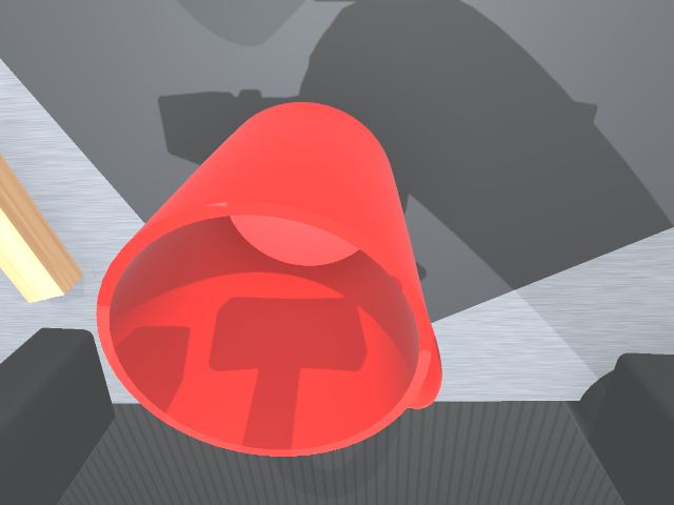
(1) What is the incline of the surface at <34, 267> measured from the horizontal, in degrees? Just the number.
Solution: 0
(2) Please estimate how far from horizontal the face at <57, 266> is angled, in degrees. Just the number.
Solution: 90
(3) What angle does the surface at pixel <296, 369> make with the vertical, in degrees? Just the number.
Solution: 0
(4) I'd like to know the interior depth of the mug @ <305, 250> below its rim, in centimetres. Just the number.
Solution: 10.6
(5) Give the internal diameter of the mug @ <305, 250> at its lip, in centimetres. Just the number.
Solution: 8.1
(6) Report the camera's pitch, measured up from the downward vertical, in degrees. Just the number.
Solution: 30
